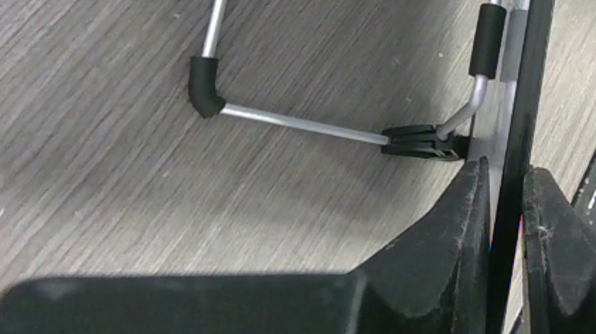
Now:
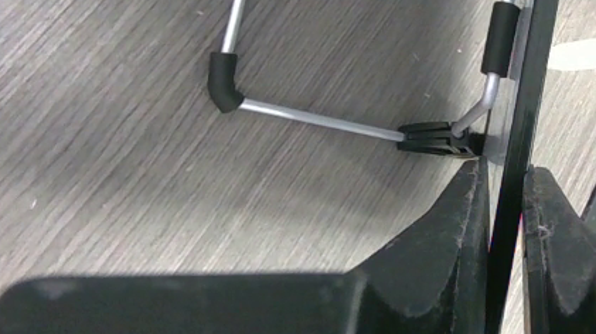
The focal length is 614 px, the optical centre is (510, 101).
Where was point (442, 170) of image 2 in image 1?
[425, 173]
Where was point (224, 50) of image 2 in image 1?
[205, 54]
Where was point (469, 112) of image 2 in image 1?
[455, 115]
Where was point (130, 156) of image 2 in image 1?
[104, 162]
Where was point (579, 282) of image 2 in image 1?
on the gripper
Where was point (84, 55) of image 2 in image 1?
[56, 59]
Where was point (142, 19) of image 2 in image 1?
[117, 21]
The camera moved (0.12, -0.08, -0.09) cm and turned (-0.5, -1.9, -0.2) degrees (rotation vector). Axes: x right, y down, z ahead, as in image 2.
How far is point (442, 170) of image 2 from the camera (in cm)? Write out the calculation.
Match in image 1: (425, 173)
Lens distortion: small
Corrected for the turn = (425, 173) rotated by (0.5, 1.9, 0.2) degrees = (445, 167)
Shift in x = 445 − 442 = 3 px, too small to triangulate
Depth by eye ≈ 35.7 cm
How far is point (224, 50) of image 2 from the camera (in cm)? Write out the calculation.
Match in image 1: (205, 54)
Lens distortion: small
Corrected for the turn = (205, 54) rotated by (0.5, 1.9, 0.2) degrees = (230, 48)
Shift in x = 230 − 224 = 6 px, too small to triangulate
Depth by eye ≈ 26.1 cm
